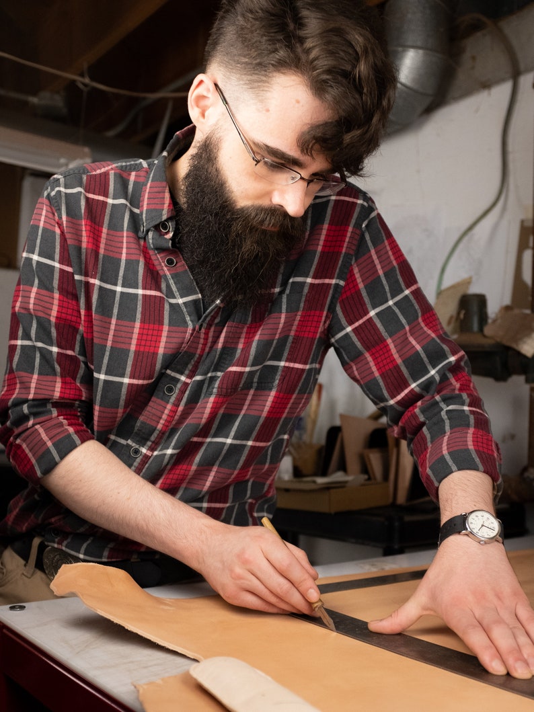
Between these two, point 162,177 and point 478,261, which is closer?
point 162,177

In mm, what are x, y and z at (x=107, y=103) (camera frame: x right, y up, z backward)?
(-668, 1058, -3113)

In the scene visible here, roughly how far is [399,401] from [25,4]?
2241 millimetres

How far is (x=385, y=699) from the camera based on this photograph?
0.68 m

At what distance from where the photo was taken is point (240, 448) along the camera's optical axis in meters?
1.30

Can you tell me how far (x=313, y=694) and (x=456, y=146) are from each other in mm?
2251

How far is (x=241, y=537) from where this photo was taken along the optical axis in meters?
0.96

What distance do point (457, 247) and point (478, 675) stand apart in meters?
1.97

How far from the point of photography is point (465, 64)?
256cm

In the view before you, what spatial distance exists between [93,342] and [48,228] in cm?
20

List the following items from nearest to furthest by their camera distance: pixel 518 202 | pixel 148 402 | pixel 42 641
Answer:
pixel 42 641, pixel 148 402, pixel 518 202

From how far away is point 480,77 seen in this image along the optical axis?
8.23ft

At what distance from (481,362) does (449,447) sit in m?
1.16

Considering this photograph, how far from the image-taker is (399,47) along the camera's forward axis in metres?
2.49

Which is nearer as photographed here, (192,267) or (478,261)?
(192,267)

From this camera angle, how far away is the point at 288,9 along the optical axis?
1.15 meters

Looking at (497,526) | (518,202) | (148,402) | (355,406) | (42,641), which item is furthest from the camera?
(355,406)

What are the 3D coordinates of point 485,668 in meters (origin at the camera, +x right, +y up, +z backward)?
(0.23, -0.34, -0.80)

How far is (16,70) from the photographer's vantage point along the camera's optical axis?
2834mm

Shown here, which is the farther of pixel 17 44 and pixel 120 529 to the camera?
pixel 17 44

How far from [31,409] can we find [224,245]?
1.33ft

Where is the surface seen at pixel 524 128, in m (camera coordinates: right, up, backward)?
(0.82, 0.73, -2.37)

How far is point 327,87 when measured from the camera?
1088 mm
